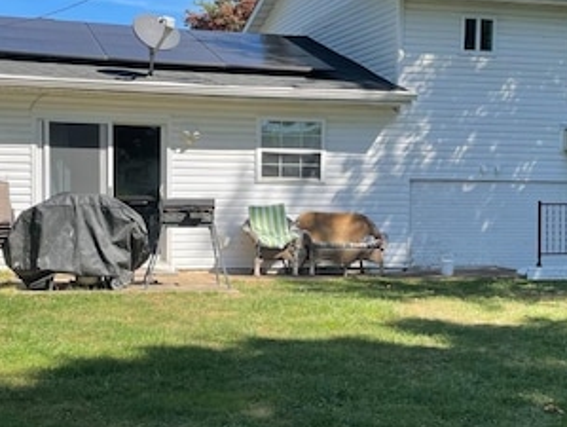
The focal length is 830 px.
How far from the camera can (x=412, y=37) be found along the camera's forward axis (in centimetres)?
1213

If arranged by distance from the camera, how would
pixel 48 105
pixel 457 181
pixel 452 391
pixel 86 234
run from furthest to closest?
pixel 457 181
pixel 48 105
pixel 86 234
pixel 452 391

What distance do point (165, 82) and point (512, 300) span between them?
499cm

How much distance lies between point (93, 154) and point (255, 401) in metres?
7.07

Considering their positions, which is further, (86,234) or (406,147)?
(406,147)

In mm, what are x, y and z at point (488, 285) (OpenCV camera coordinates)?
(2469, 874, 10167)

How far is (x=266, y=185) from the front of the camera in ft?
37.8

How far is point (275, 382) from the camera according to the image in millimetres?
4791

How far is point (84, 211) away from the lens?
8622mm

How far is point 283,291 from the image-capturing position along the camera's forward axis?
9.09 m

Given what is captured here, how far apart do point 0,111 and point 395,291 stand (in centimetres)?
535

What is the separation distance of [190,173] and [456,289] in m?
3.85

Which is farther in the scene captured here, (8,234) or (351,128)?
(351,128)

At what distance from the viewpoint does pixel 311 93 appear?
11.1 m

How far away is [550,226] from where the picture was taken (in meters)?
13.1

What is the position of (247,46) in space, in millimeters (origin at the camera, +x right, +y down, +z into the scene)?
(-579, -2639, 13202)

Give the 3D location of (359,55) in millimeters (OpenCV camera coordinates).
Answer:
(1189, -2488, 13293)

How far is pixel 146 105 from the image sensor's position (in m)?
10.9

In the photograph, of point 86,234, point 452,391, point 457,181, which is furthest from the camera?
point 457,181

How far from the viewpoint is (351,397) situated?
4.49m

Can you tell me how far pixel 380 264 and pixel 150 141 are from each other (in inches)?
141

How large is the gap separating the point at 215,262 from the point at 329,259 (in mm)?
1565
